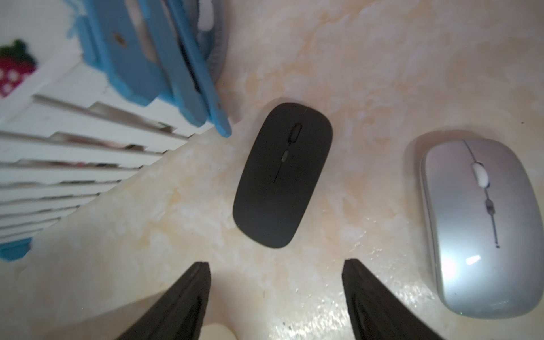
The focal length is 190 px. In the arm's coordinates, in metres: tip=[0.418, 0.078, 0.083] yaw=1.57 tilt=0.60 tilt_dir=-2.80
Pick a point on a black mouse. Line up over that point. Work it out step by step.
Black mouse: at (289, 150)
Spot straight below the gripper: (290, 243)
Error right in the image ≈ 0.001 m
Error up in the image ≈ 0.069 m
Image right, in the arm's axes = (cos(yaw), sin(yaw)) = (cos(1.57), sin(1.57)) = (0.001, 1.000)
Image up, in the arm's axes = (-sin(yaw), cos(yaw)) = (-1.000, 0.001)
Move = error right × image right + error up × image up = 0.001 × (0.001, 1.000) + 0.069 × (-1.000, 0.001) = (-0.069, 0.001) m
Target = tip + move = (0.418, 0.078) + (-0.069, 0.001) = (0.349, 0.079) m
Length of the move = √((-0.069)² + 0.001²) = 0.069 m
Lined up to begin with (within 0.02 m)? 0.069 ≥ 0.02, so no
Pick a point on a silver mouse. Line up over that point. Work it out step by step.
Silver mouse: at (482, 213)
Spot straight below the gripper: (290, 243)
Error right in the image ≈ 0.120 m
Error up in the image ≈ 0.028 m
Image right, in the arm's axes = (cos(yaw), sin(yaw)) = (cos(1.57), sin(1.57)) = (0.001, 1.000)
Image up, in the arm's axes = (-sin(yaw), cos(yaw)) = (-1.000, 0.001)
Move = error right × image right + error up × image up = 0.120 × (0.001, 1.000) + 0.028 × (-1.000, 0.001) = (-0.028, 0.120) m
Target = tip + move = (0.418, 0.078) + (-0.028, 0.120) = (0.390, 0.198) m
Length of the move = √((-0.028)² + 0.120²) = 0.123 m
Lined up to begin with (within 0.02 m)? 0.123 ≥ 0.02, so no
